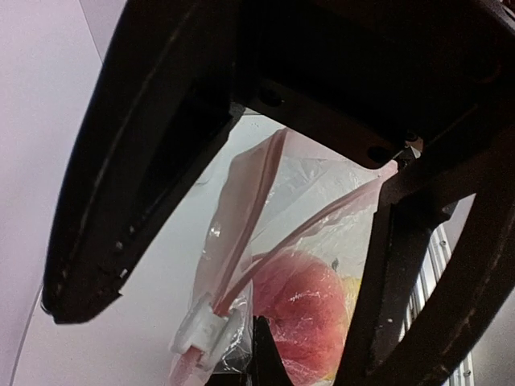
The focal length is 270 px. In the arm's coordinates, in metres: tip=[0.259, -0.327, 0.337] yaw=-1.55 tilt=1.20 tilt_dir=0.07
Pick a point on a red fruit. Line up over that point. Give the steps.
Red fruit: at (306, 314)
Spot straight below the gripper: (276, 378)
Gap right in the picture ≈ 0.023 m
Gap up in the picture ≈ 0.012 m
Picture right, in the arm's axes = (cos(yaw), sin(yaw)) = (cos(-1.55), sin(-1.55)) = (0.021, -1.000)
Picture up, in the arm's axes = (-sin(yaw), cos(yaw)) = (1.000, 0.021)
Move = gap right * picture right + gap up * picture up = 0.023 * (0.021, -1.000) + 0.012 * (1.000, 0.021) = (0.012, -0.023) m
Goal = tip + move = (0.259, -0.327) + (0.012, -0.023) = (0.271, -0.350) m
Distance to move = sqrt(0.012^2 + (-0.023)^2) = 0.026 m
Lined up to begin with (within 0.02 m)? 0.026 >= 0.02, so no
